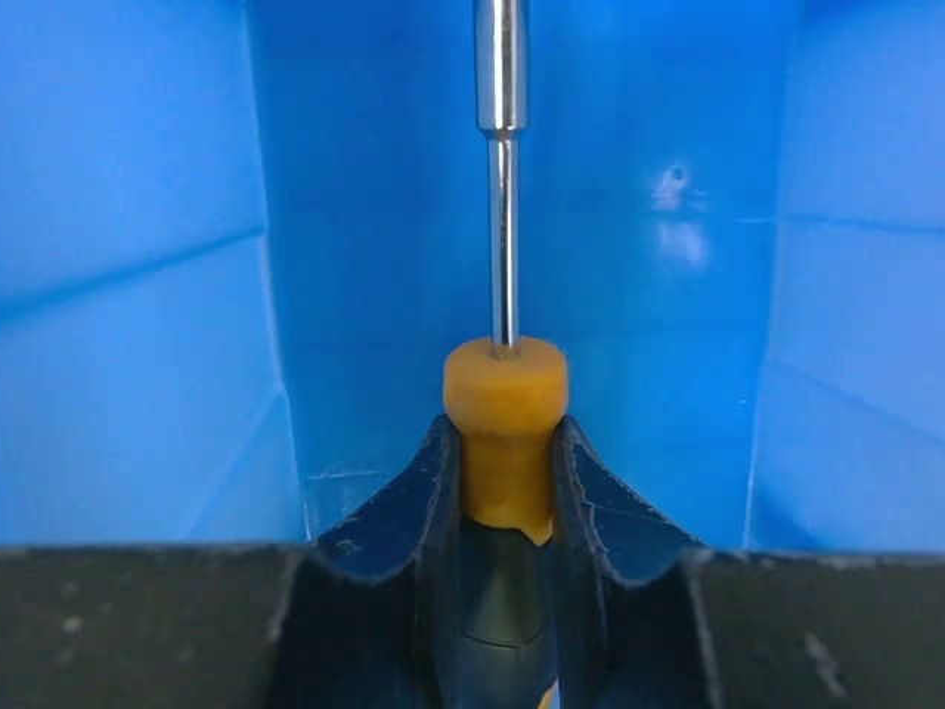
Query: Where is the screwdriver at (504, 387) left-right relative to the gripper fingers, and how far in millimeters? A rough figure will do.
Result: left 1
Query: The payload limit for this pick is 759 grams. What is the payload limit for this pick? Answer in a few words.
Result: 759 grams
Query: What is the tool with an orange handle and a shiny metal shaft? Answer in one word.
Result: Screwdriver
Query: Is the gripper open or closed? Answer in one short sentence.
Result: The gripper is closed around an orange handle.
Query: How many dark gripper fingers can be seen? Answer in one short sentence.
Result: There are two dark gripper fingers.
